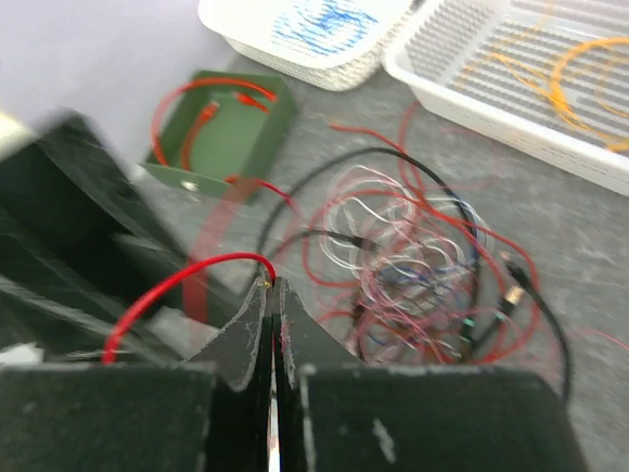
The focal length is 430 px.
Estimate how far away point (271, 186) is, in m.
0.631
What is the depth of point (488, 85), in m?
0.568
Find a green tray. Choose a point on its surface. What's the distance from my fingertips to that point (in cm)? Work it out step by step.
Where the fingertips would meet: at (274, 287), depth ≈ 14.9 cm
Green tray: at (236, 144), depth ≈ 69.0 cm
Forward = object depth - fingertip depth = 69.0 - 14.9 = 54.1 cm
Right of the fingertips ≈ -6.8 cm
Down from the fingertips ≈ -15.6 cm
Straight-line distance = sqrt(forward^2 + right^2 + down^2) = sqrt(54.1^2 + (-6.8)^2 + (-15.6)^2) = 56.7 cm
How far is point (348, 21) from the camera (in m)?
0.712
